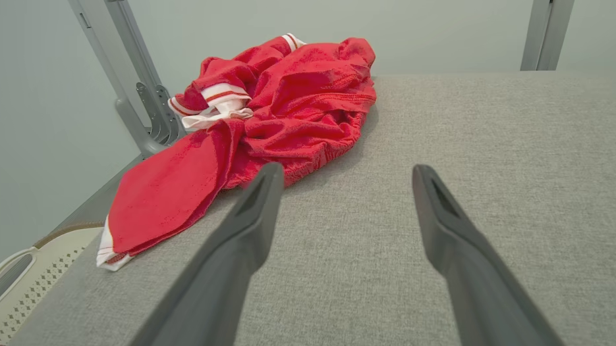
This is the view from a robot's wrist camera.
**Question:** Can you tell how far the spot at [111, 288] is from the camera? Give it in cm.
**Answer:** 25 centimetres

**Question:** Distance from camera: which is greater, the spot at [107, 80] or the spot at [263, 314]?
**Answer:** The spot at [107, 80]

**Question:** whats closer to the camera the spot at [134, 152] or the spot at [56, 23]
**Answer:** The spot at [56, 23]

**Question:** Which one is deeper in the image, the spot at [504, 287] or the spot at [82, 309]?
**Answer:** The spot at [82, 309]

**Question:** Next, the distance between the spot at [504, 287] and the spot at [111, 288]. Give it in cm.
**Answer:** 27 centimetres

